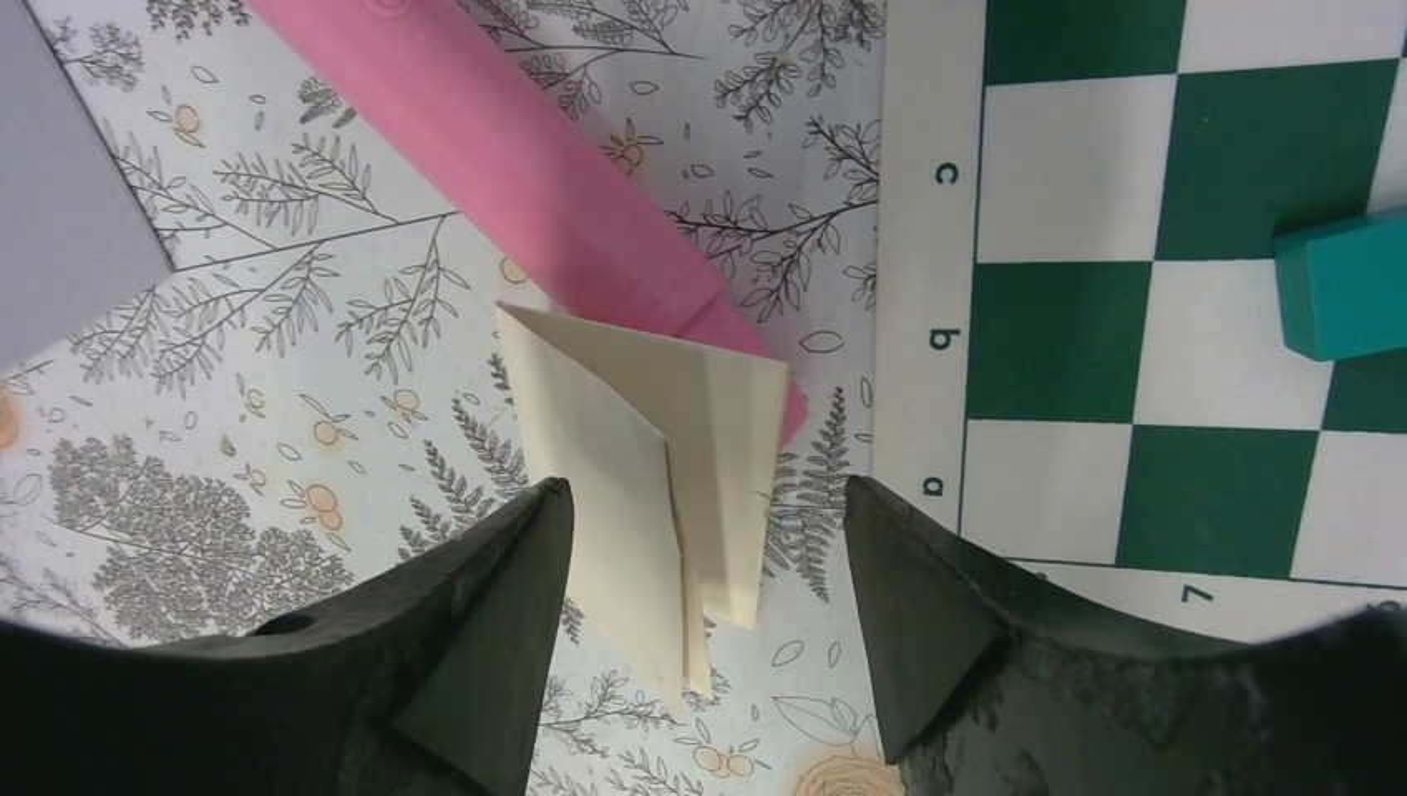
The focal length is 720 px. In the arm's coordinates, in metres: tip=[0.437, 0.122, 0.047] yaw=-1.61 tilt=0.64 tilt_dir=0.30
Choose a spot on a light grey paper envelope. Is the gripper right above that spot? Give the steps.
Light grey paper envelope: pixel (80, 247)
Spot straight below the gripper: (710, 488)
Offset right in the image ≈ -0.215 m
Offset up in the image ≈ 0.047 m
Image right, in the arm's axes = (cos(yaw), sin(yaw)) = (cos(-1.61), sin(-1.61)) = (-0.039, -0.999)
Image up, in the arm's axes = (-sin(yaw), cos(yaw)) = (0.999, -0.039)
Move = offset right × image right + offset up × image up = -0.215 × (-0.039, -0.999) + 0.047 × (0.999, -0.039) = (0.055, 0.213) m
Target = tip + move = (0.437, 0.122) + (0.055, 0.213) = (0.492, 0.335) m
Length of the move = √(0.055² + 0.213²) = 0.220 m
Lined up (within 0.02 m)? 0.220 ≥ 0.02, so no
